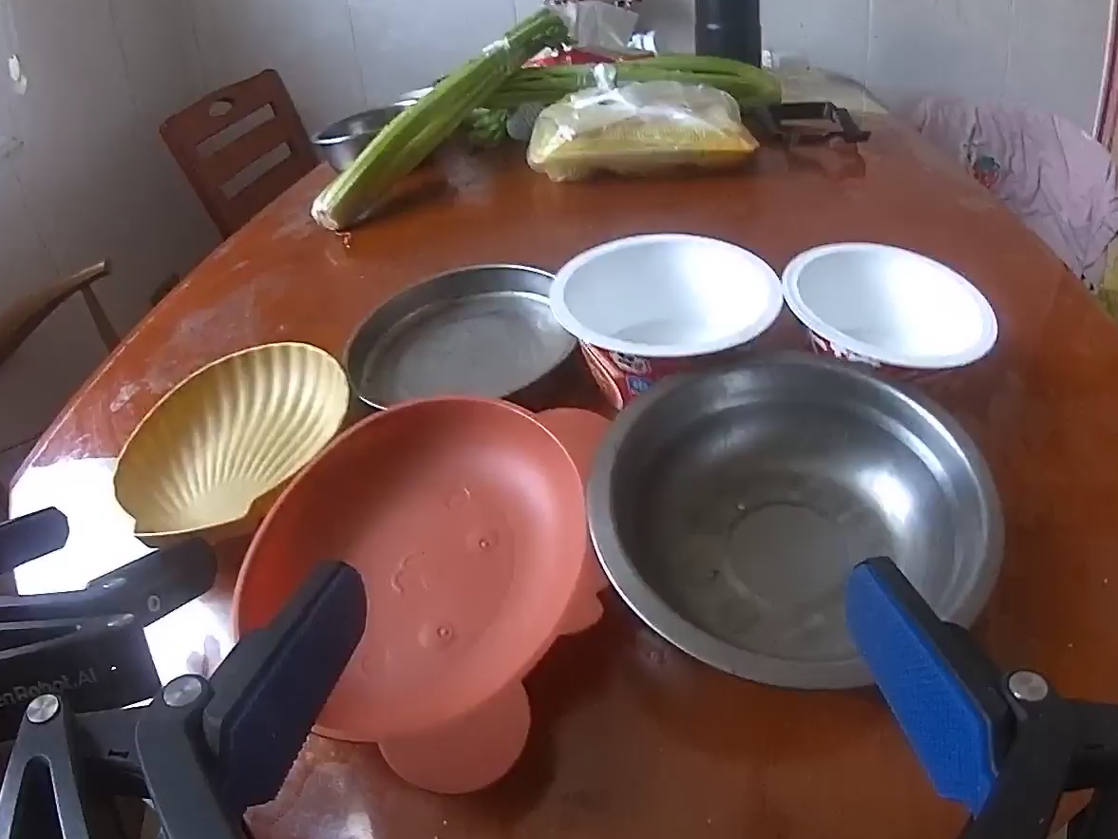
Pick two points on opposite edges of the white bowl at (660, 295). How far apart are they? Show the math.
Actual size ~ 10.8 cm
Opposite edges: (550, 295), (782, 295)
Size in the image = 782 - 550 = 232 px
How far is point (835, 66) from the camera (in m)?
1.108
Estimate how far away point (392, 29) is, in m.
1.083
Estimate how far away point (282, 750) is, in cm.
6.8
